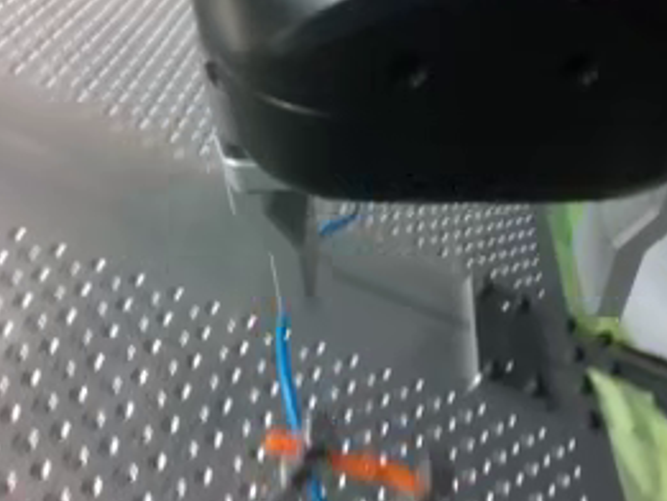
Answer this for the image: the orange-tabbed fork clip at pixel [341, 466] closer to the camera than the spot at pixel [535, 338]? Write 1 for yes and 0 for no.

1

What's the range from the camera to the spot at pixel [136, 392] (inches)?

Around 13.8 inches.

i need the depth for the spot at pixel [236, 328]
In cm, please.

Somewhere near 40.5 centimeters.

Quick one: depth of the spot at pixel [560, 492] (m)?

Somewhere near 0.408 meters.

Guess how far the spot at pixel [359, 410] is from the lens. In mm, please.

I'd estimate 395 millimeters.

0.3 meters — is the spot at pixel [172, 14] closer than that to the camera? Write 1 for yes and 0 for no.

0

